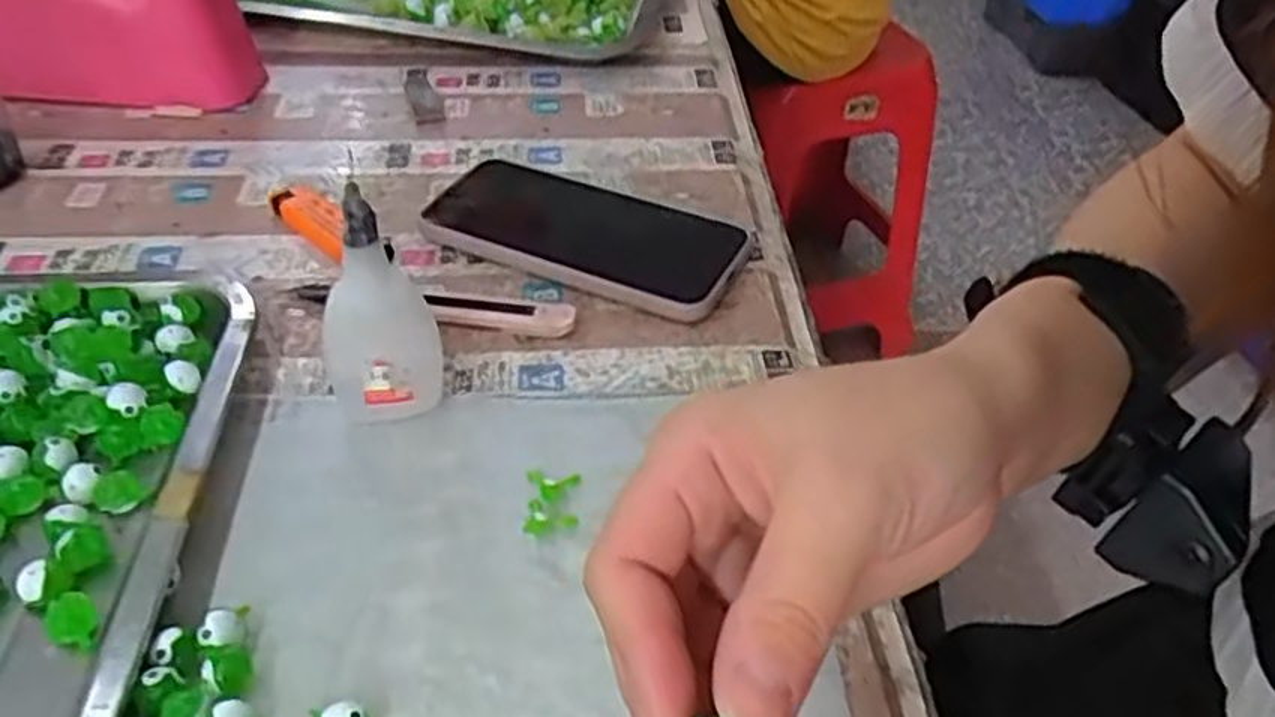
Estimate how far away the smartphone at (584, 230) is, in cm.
49.2
